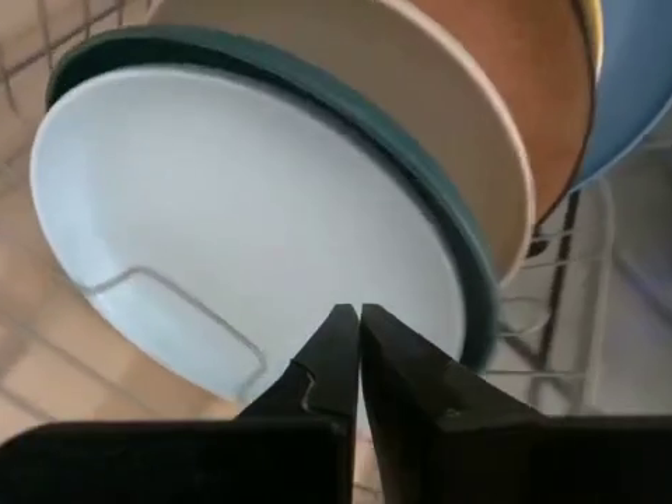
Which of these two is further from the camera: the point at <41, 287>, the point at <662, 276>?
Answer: point at <662, 276>
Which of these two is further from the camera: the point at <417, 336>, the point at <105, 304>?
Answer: point at <105, 304>
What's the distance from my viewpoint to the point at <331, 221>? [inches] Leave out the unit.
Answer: 5.5
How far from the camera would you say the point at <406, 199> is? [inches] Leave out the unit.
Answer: 4.9
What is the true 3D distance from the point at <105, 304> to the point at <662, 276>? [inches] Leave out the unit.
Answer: 116.5
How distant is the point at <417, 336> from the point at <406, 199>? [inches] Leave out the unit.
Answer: 1.9
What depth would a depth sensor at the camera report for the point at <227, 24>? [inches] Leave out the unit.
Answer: 5.0
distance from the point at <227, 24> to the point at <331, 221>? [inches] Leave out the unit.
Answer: 2.5
